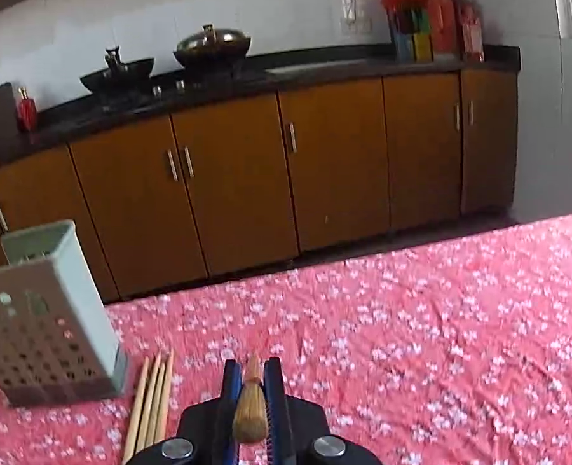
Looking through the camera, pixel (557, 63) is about 126 cm away.
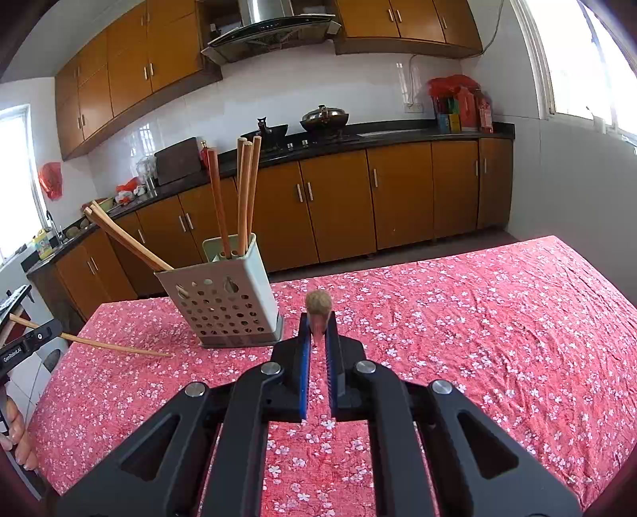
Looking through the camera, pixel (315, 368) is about 27 cm away.
